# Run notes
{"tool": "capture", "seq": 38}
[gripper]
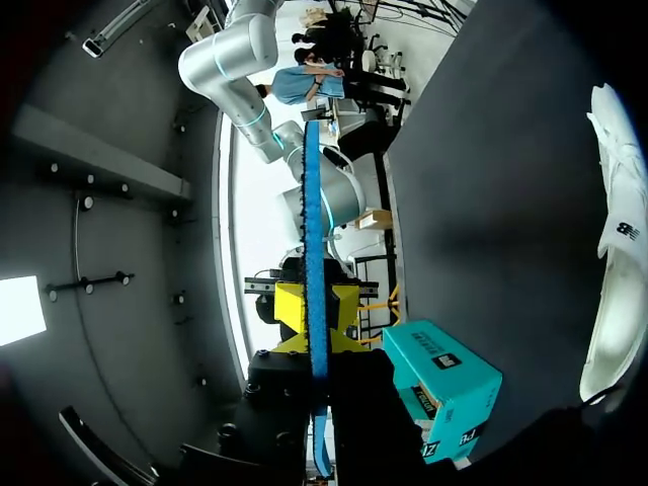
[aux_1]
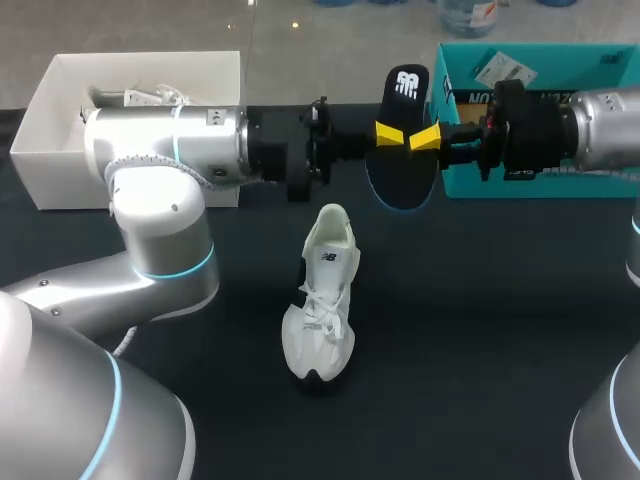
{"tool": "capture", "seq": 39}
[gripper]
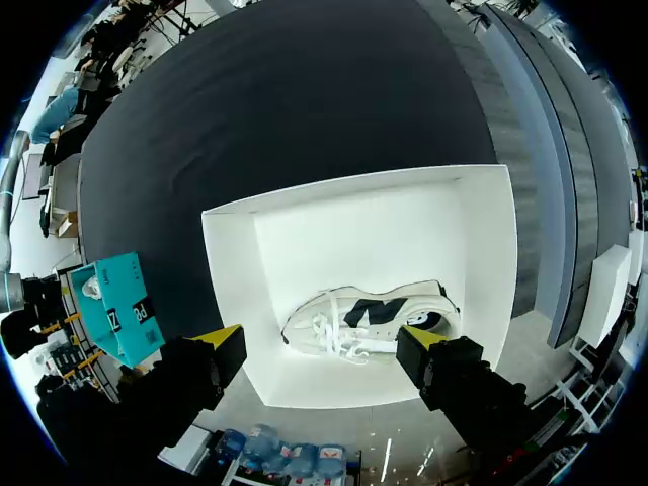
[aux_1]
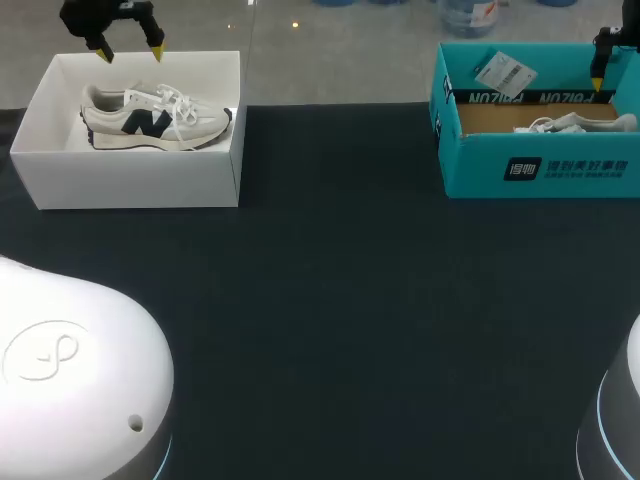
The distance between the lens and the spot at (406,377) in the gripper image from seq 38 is 0.63 metres.
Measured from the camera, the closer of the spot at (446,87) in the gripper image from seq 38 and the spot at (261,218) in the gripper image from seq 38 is the spot at (446,87) in the gripper image from seq 38.
